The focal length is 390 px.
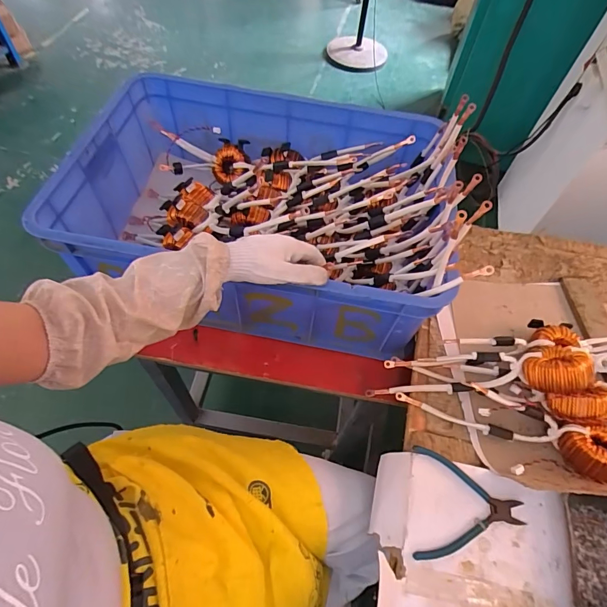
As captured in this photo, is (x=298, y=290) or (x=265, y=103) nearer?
(x=298, y=290)

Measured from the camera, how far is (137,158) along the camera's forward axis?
0.78m

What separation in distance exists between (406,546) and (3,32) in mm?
2901

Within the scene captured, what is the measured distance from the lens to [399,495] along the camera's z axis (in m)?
0.50

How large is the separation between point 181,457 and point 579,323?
2.185 ft

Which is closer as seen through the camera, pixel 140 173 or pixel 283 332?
pixel 283 332

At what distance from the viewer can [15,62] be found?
2.16 metres

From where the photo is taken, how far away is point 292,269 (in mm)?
489

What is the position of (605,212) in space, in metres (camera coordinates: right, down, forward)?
(0.907, -0.274, 1.170)

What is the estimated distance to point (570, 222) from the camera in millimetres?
1223

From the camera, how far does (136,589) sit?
1.140 feet

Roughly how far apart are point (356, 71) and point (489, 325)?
2.24m

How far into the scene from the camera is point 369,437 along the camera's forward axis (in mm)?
971

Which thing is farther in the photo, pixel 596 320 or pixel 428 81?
pixel 428 81

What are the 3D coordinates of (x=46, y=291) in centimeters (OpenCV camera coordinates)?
(-25.0, -1.2, 38.0)

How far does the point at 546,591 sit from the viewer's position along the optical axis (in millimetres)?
446

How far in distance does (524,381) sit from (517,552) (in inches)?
8.55

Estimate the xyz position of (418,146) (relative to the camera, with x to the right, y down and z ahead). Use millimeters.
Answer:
(216, -295, 732)

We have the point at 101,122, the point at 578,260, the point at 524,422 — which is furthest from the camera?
the point at 578,260

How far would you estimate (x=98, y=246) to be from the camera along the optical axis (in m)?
0.52

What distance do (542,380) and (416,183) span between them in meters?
0.39

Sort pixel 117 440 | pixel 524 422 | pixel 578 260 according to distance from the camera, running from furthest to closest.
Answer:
pixel 578 260 > pixel 524 422 > pixel 117 440

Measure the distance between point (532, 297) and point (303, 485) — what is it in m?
0.51
